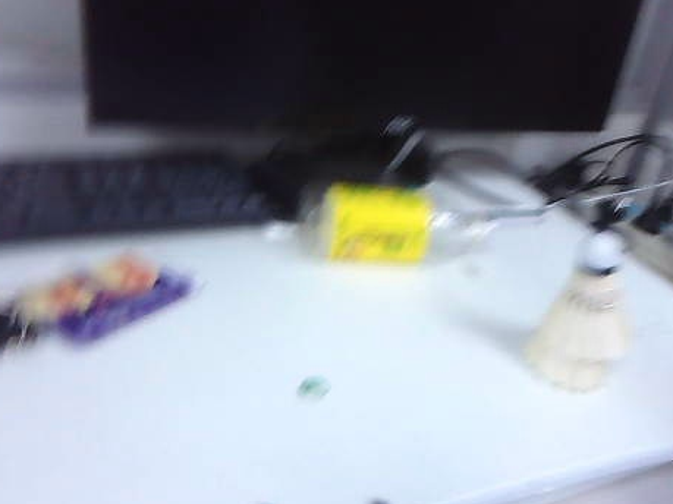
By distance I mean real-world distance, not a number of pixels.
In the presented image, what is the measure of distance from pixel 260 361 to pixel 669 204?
24.17 inches

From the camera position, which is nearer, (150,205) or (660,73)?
(150,205)

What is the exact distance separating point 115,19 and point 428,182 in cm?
37.8

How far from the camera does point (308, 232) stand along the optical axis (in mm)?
596

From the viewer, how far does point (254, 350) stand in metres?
0.454

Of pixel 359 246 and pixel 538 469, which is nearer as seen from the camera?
pixel 538 469

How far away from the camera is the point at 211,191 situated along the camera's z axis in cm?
59.3

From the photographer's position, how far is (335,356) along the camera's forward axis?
0.462 m

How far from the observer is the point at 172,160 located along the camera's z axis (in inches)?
25.14

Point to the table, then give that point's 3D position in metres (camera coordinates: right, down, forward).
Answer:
[131,460], at (-0.107, 0.110, 0.360)

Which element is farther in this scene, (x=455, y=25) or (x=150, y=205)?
(x=455, y=25)

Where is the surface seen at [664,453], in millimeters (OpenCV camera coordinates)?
(221, 136, 433)

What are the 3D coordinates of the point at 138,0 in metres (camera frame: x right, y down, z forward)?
(-0.144, -0.185, 0.506)

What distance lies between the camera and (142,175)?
60.0 centimetres

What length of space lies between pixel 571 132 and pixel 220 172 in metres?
0.394

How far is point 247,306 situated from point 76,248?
0.142 meters

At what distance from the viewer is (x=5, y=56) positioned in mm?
577

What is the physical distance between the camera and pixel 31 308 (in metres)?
0.448
